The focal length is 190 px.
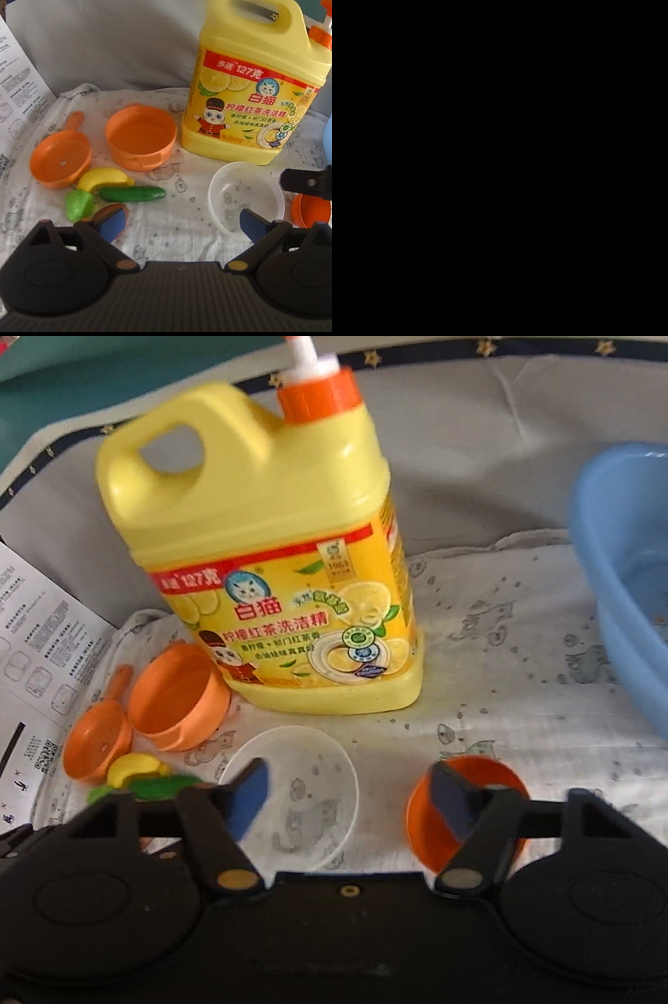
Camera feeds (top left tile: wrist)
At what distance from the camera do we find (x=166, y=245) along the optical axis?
0.616ft

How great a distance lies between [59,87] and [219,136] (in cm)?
39.2

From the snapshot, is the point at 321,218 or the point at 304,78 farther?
the point at 321,218

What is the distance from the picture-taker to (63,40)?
0.954 ft

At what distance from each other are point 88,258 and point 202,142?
0.663ft

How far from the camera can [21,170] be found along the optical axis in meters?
0.226

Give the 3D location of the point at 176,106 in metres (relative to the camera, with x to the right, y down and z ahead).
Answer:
(0.016, -0.096, 0.297)

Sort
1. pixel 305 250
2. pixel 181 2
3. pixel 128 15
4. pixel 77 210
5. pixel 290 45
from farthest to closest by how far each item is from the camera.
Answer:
pixel 128 15
pixel 181 2
pixel 77 210
pixel 290 45
pixel 305 250

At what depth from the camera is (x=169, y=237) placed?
19.3 centimetres

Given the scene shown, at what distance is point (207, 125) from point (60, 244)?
195 millimetres

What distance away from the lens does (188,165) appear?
0.249m

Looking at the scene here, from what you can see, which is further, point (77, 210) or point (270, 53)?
point (77, 210)

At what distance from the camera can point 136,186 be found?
0.212 metres

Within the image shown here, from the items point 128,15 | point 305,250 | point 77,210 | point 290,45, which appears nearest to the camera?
point 305,250

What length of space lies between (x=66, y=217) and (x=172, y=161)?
15.4cm

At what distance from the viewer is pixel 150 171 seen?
23.8 cm

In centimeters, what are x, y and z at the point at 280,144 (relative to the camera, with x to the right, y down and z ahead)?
(15.1, -2.9, 21.9)

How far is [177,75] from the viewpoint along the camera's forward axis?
1.077 ft

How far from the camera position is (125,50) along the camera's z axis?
30.4 centimetres

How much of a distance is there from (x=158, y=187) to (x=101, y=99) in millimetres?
199

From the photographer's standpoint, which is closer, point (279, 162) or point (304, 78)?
point (304, 78)

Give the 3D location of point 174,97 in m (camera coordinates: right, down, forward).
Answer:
(0.013, -0.118, 0.315)

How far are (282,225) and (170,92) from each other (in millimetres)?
304
